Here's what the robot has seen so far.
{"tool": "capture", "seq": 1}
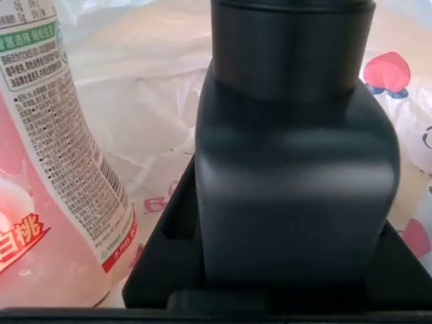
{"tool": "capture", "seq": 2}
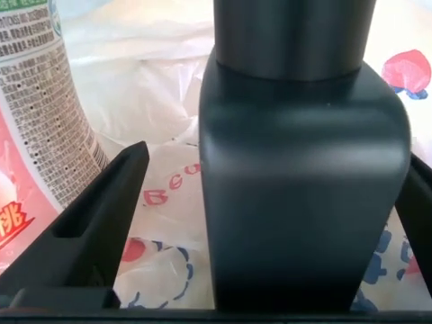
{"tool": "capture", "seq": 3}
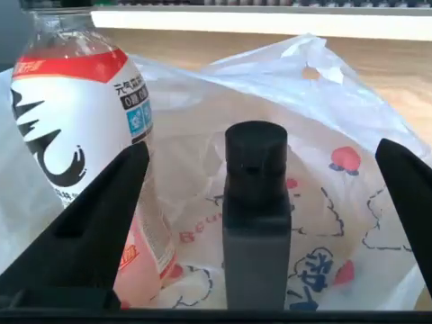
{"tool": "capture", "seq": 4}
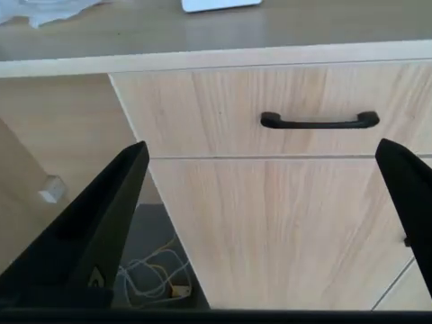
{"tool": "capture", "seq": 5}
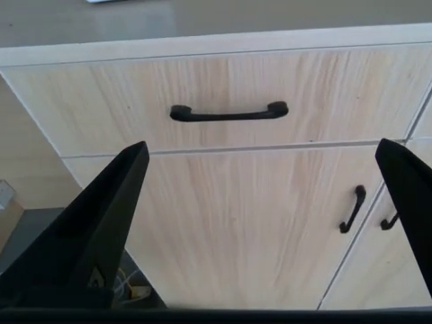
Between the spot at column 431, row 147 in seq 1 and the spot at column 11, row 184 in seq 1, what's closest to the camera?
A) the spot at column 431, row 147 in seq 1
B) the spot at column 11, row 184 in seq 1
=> B)
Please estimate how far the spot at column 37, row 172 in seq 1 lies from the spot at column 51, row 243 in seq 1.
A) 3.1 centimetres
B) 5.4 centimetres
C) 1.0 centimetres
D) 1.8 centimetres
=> A)
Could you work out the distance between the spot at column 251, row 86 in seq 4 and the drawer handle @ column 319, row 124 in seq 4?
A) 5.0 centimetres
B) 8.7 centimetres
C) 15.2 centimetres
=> B)
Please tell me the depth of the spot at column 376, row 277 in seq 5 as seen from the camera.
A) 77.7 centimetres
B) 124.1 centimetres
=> A)
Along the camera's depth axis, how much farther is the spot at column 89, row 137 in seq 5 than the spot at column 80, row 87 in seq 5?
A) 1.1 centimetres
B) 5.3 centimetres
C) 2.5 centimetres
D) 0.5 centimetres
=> B)
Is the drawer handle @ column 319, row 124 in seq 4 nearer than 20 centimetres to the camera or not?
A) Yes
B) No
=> B)
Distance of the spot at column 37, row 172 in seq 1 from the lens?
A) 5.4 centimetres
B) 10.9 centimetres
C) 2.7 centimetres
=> B)
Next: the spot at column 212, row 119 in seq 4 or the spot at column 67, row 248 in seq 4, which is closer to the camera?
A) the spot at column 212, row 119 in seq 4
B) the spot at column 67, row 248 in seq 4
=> B)
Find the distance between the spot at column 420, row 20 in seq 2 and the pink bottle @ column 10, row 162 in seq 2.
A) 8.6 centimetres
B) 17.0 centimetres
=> B)
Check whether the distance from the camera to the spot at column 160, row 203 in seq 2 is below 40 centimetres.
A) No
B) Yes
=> B)
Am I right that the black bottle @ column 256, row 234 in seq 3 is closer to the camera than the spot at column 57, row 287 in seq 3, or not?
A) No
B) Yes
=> A)
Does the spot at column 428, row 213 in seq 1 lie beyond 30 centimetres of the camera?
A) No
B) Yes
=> A)
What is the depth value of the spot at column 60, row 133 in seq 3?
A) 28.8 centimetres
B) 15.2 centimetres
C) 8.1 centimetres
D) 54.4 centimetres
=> B)
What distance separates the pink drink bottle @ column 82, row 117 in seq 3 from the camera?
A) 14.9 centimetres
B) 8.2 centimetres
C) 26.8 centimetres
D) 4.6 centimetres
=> A)
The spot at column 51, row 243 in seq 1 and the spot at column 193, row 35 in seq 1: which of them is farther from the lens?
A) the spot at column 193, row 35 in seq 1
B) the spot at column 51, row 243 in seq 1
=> A)
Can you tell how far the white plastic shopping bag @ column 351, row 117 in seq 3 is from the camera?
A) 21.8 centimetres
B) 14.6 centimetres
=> A)
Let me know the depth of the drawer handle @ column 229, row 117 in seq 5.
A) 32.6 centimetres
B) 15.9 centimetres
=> A)
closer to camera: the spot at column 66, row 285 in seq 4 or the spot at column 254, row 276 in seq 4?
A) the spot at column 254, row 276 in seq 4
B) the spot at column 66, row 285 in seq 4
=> B)
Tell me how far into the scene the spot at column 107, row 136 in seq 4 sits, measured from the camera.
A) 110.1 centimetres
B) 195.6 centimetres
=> A)
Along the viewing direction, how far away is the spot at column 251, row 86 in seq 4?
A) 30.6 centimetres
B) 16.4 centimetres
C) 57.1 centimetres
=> A)
